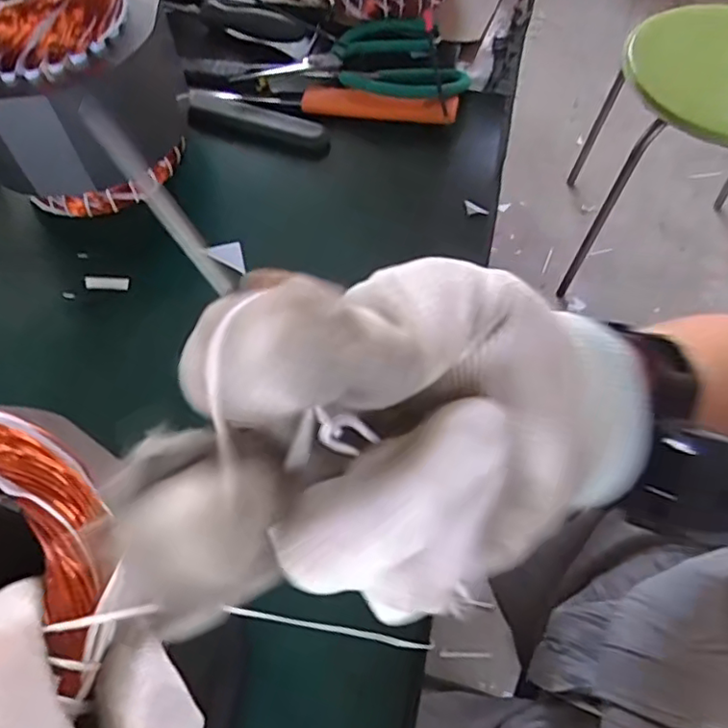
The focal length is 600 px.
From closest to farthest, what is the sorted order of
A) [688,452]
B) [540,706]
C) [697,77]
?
[688,452]
[540,706]
[697,77]

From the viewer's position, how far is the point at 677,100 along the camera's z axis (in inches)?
42.16

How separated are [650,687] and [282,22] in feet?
1.761

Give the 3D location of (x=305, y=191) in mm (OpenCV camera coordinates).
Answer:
(-46, -131, 456)

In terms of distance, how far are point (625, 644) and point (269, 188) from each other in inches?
15.00

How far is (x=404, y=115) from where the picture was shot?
0.453 m

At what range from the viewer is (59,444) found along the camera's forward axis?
0.186 metres

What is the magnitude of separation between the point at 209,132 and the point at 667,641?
454 mm

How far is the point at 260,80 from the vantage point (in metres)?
0.480

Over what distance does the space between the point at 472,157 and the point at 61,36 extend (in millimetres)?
281

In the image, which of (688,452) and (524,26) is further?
(524,26)

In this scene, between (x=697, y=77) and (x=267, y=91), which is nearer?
(x=267, y=91)

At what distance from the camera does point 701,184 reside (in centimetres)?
155.1

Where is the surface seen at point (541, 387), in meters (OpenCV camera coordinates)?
(0.042, 0.006, 0.148)

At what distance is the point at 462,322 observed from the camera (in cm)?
13.4

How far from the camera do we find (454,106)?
1.464 ft

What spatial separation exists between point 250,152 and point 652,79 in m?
0.897

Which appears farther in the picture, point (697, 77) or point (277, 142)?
point (697, 77)

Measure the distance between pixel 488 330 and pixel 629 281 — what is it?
58.55 inches

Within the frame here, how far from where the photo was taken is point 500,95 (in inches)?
18.94

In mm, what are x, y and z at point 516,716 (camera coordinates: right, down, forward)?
(109, 254, 438)

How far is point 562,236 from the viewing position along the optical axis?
1.517 metres

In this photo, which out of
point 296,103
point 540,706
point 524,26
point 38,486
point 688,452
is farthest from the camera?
point 524,26
